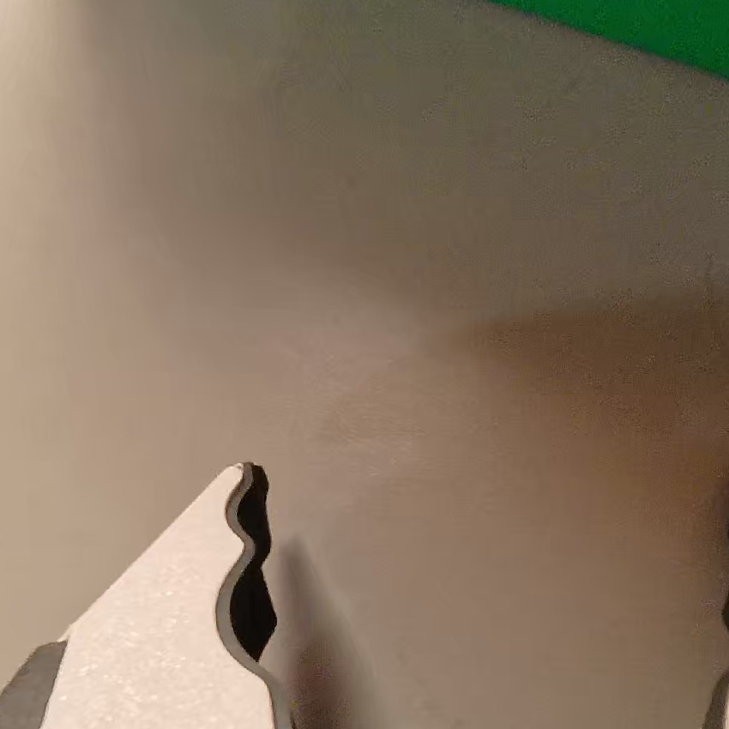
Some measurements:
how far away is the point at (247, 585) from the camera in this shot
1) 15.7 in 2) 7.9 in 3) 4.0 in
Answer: 3)
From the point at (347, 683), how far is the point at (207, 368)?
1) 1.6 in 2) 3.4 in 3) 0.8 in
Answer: 2)
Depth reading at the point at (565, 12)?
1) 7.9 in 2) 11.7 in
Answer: 1)
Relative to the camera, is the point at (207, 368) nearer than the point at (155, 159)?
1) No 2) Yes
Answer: 2)
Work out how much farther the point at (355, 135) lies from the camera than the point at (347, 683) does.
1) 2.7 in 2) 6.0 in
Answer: 1)
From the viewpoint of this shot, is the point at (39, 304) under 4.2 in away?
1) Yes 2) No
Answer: 2)
